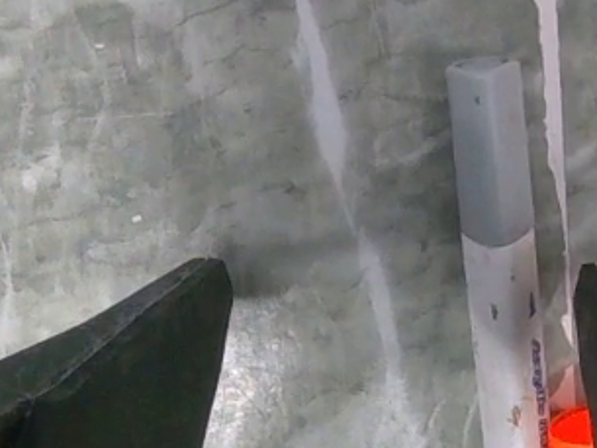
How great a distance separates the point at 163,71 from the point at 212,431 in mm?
71

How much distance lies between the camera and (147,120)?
150 mm

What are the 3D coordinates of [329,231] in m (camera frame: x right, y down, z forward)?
(0.006, 0.001, 0.154)

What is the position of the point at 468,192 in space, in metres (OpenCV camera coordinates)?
(0.029, -0.005, 0.143)

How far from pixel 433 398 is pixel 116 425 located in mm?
77

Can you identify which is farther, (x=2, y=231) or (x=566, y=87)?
(x=2, y=231)

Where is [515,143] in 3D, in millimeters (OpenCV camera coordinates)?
(36, -13, 138)

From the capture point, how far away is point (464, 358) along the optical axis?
16.0cm

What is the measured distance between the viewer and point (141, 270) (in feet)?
0.526

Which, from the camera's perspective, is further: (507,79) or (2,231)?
(2,231)

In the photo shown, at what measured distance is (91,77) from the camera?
0.487ft

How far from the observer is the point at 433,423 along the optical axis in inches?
6.52

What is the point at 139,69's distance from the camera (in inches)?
5.80

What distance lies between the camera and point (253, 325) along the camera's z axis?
0.531 feet

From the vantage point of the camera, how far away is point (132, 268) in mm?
160

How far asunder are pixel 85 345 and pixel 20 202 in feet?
0.195

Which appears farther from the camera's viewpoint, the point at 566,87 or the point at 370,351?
the point at 370,351

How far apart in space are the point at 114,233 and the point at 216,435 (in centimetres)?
4.5

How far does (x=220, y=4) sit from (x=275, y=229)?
40 millimetres

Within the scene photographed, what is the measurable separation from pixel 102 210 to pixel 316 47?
0.048 meters

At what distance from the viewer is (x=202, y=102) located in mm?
148
